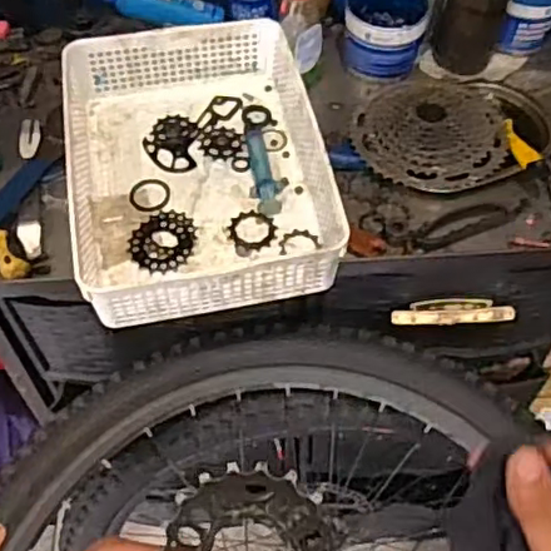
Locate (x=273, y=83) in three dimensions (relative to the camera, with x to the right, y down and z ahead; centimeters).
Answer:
(-0.2, -22.9, 85.7)

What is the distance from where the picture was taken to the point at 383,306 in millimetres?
865

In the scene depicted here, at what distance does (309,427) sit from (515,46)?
540mm

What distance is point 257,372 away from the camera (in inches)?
32.70

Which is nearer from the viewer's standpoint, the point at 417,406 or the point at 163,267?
the point at 163,267

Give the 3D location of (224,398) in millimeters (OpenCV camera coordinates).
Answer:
(-59, 142, 867)

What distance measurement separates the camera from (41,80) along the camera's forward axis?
2.965 feet

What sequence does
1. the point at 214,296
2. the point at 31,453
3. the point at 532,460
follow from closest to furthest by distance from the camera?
the point at 532,460 → the point at 214,296 → the point at 31,453

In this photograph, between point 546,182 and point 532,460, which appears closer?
point 532,460

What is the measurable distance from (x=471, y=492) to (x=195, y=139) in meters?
0.514

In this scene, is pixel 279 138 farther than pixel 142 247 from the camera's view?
Yes

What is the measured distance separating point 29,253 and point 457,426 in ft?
1.578

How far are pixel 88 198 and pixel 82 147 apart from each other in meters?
0.075

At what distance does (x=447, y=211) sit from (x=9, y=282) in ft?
1.504

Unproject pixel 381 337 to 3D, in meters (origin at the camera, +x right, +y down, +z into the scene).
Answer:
(0.118, 0.068, 0.828)

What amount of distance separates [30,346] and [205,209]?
11.85 inches

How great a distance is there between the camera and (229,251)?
2.422ft

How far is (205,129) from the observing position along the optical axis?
2.693ft

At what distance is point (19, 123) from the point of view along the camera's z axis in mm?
857

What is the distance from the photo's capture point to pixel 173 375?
819mm

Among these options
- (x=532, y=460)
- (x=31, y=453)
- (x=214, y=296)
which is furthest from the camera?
(x=31, y=453)

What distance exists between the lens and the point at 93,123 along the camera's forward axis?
0.823 meters

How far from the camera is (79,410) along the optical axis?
0.813 metres
